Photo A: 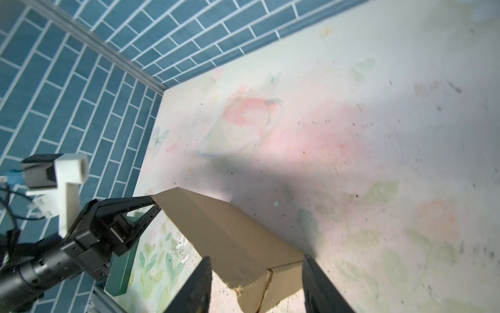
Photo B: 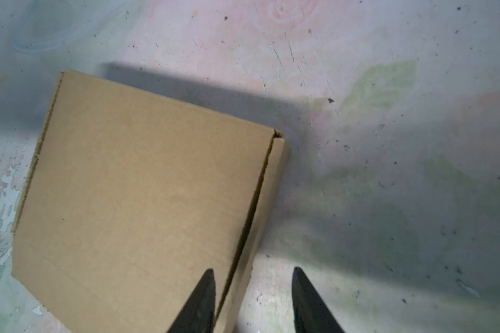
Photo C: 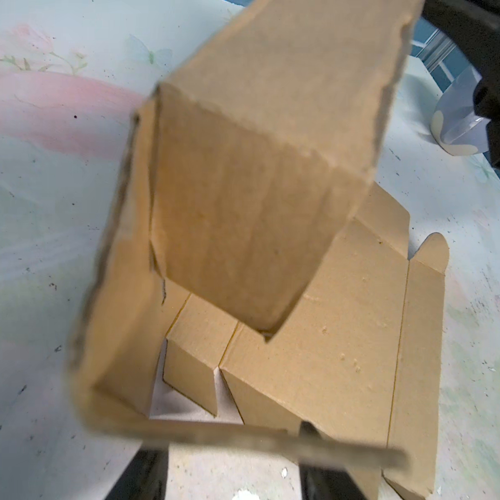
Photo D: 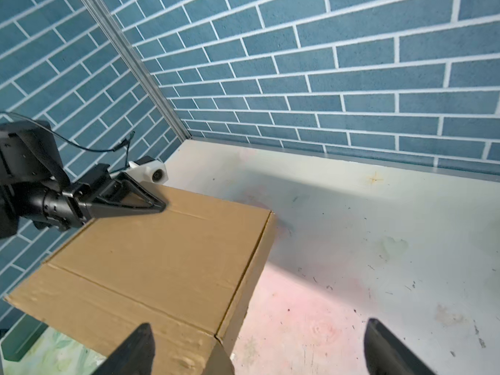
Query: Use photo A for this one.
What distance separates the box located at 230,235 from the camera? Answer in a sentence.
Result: The distance from the camera to the box located at 230,235 comes out to 0.200 m.
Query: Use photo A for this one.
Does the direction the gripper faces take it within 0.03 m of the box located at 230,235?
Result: No.
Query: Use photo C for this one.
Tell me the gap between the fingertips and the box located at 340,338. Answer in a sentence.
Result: The gap from the gripper tips to the box located at 340,338 is around 0.159 m.
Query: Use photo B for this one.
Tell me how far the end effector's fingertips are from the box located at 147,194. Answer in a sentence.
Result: The gap between the jaw tips and the box located at 147,194 is about 0.085 m.
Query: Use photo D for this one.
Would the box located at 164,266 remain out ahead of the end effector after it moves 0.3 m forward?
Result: No.
